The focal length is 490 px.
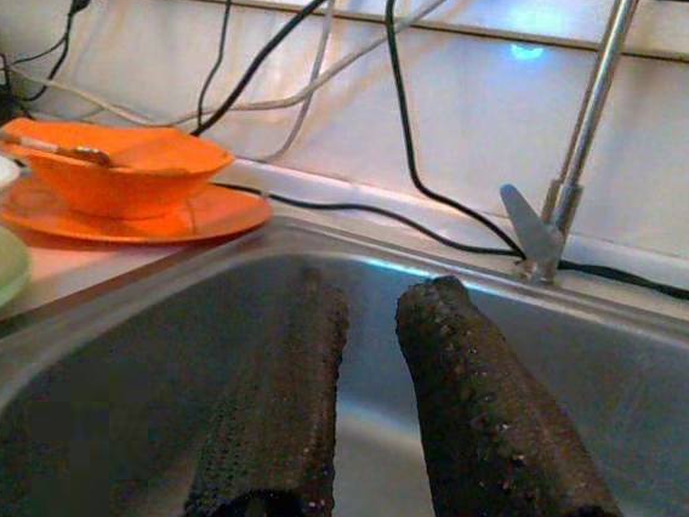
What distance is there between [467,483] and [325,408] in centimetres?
2.2

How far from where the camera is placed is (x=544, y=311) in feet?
1.280

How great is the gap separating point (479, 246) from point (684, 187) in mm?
180

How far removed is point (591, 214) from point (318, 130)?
0.282 meters

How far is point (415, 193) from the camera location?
50.0 cm

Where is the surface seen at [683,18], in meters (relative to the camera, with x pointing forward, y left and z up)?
(0.368, -0.258, 0.182)

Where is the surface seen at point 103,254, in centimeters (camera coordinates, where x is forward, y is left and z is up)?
(33.7, 16.9, 0.3)

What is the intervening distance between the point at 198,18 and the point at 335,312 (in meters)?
0.532

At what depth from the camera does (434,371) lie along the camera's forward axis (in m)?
0.079

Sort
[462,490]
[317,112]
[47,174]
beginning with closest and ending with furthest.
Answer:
[462,490] < [47,174] < [317,112]

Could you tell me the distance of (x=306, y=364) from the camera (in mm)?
70

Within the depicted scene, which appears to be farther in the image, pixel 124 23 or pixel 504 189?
pixel 124 23

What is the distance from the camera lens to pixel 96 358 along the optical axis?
25.7 centimetres

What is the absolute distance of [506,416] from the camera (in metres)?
0.063

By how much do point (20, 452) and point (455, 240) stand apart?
0.381 metres

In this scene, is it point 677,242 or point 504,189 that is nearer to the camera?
point 504,189

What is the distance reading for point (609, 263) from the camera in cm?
45.1

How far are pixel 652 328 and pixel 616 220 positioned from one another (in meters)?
0.117

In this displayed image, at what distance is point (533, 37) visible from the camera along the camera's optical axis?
0.418m

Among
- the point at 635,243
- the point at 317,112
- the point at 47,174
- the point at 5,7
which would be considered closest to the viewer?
the point at 47,174

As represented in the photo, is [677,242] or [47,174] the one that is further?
[677,242]

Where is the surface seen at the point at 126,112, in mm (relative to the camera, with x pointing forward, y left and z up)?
(583, 264, 177)

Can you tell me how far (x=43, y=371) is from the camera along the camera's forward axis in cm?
22.2
